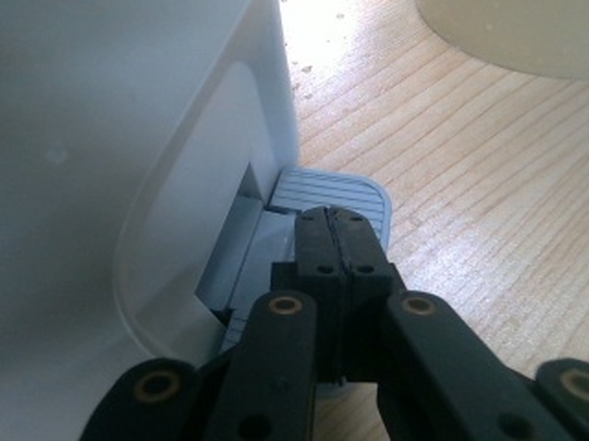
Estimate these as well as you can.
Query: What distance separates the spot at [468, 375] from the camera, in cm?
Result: Roughly 5.4 centimetres.
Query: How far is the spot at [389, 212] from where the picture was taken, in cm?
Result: Maybe 13.0 centimetres.
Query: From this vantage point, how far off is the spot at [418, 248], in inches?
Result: It's 4.9 inches away.
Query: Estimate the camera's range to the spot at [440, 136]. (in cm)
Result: Around 14.8 centimetres.
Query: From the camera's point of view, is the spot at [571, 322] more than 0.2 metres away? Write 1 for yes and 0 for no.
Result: 0
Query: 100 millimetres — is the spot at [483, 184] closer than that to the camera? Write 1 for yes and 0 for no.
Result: 0
